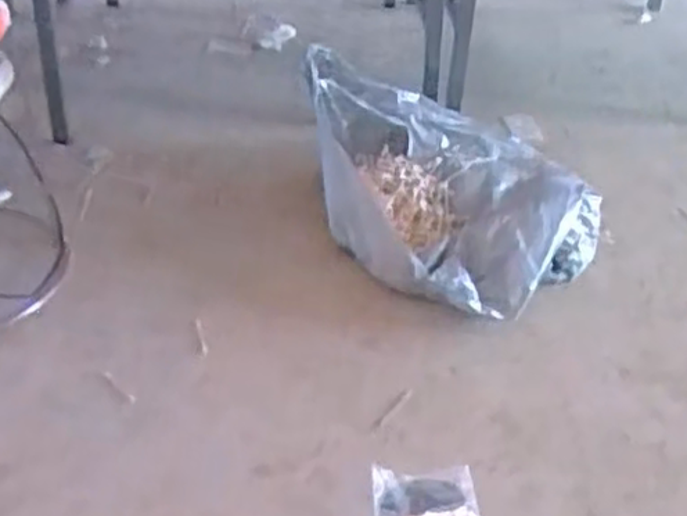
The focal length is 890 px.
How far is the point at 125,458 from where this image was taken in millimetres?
1259

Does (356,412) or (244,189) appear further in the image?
(244,189)

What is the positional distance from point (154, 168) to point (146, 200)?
0.245 ft

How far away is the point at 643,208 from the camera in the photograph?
1.712 metres

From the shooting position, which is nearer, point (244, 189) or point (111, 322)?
point (111, 322)

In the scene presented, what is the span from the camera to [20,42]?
5.984ft

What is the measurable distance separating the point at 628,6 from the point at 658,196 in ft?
2.679

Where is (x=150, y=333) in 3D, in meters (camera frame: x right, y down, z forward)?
(-0.296, 0.114, 1.434)

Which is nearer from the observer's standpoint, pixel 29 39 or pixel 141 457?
pixel 141 457

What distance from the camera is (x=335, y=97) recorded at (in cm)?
162.4

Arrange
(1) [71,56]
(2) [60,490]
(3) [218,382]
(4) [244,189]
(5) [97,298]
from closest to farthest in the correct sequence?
(2) [60,490] < (3) [218,382] < (5) [97,298] < (4) [244,189] < (1) [71,56]

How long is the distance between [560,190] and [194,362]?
0.672 metres

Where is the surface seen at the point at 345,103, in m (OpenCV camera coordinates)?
(0.004, -0.281, 1.612)

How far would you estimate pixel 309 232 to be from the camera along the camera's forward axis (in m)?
1.675

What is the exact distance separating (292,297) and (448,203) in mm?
315

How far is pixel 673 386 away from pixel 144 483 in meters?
0.767

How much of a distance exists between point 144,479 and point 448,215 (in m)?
0.635

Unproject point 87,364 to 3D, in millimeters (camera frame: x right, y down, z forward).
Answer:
(-369, 152, 1366)

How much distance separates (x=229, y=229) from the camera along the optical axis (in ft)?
5.586

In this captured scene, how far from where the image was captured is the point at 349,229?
1603mm

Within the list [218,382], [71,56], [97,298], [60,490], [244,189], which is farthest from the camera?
[71,56]

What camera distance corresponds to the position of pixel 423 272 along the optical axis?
142.0cm

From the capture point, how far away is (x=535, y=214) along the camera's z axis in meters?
1.500
